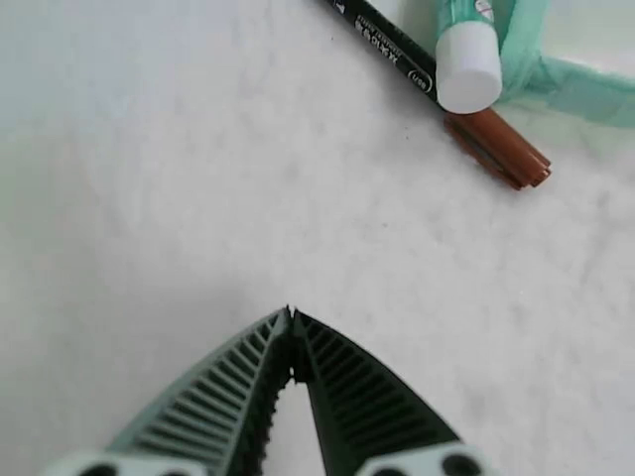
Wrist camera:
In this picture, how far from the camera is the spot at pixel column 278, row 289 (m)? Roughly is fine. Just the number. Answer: 0.16
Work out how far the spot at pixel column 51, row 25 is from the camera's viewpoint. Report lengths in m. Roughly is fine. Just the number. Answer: 0.20
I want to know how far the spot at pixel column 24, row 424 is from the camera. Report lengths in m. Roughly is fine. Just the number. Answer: 0.16
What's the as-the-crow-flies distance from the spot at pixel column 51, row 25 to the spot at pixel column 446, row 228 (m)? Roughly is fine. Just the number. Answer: 0.19
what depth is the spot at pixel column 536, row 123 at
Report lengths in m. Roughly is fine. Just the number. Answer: 0.17
